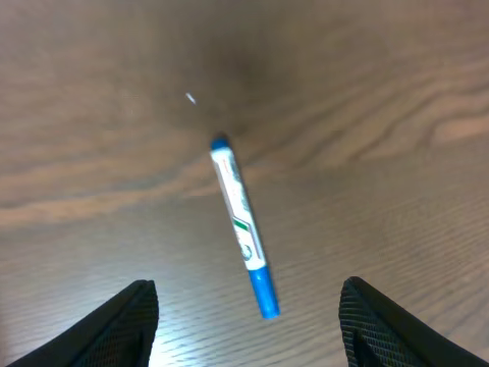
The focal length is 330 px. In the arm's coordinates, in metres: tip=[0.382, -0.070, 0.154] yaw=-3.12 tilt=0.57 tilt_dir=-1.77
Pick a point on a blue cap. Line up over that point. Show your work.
Blue cap: pixel (261, 278)
Going straight down, the gripper lands at: (216, 253)
Error right in the image ≈ 0.033 m
Error up in the image ≈ -0.018 m
Image right, in the arm's axes = (cos(yaw), sin(yaw)) = (cos(-3.12), sin(-3.12)) = (-1.000, -0.022)
Image up, in the arm's axes = (-sin(yaw), cos(yaw)) = (0.022, -1.000)
Move = error right · image right + error up · image up = 0.033 · (-1.000, -0.022) + (-0.018) · (0.022, -1.000) = (-0.033, 0.017) m
New position = tip + move = (0.382, -0.070) + (-0.033, 0.017) = (0.349, -0.053) m
Length of the move = √((-0.033)² + 0.017²) = 0.037 m
Already lined up (within 0.02 m)? 0.037 ≥ 0.02, so no
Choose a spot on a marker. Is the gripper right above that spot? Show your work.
Marker: pixel (231, 184)
Going straight down, the gripper lands at: (216, 253)
Error right in the image ≈ 0.010 m
Error up in the image ≈ 0.053 m
Image right, in the arm's axes = (cos(yaw), sin(yaw)) = (cos(-3.12), sin(-3.12)) = (-1.000, -0.022)
Image up, in the arm's axes = (-sin(yaw), cos(yaw)) = (0.022, -1.000)
Move = error right · image right + error up · image up = 0.010 · (-1.000, -0.022) + 0.053 · (0.022, -1.000) = (-0.009, -0.053) m
New position = tip + move = (0.382, -0.070) + (-0.009, -0.053) = (0.373, -0.123) m
Length of the move = √((-0.009)² + (-0.053)²) = 0.054 m
Lined up (within 0.02 m)? 0.054 ≥ 0.02, so no
